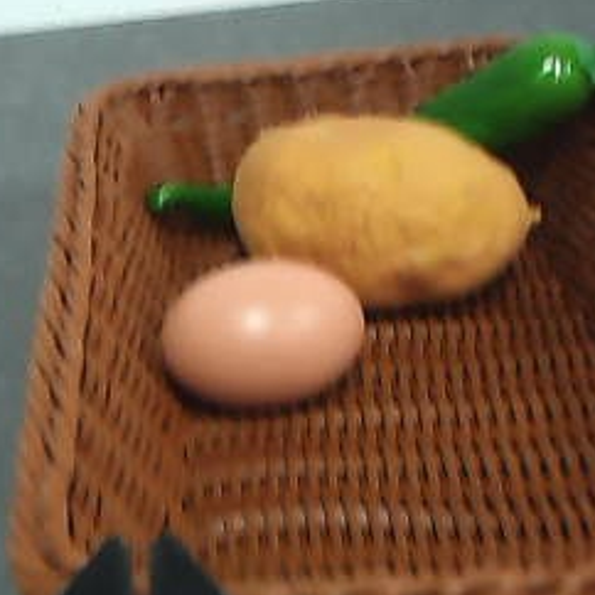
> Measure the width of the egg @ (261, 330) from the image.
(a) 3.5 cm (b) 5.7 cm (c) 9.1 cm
b
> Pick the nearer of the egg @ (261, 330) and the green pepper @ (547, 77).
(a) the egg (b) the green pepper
a
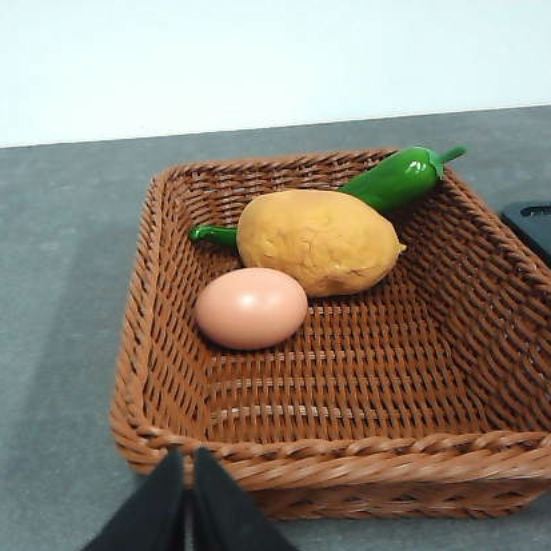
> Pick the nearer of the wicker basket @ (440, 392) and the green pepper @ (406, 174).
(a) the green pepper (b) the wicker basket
b
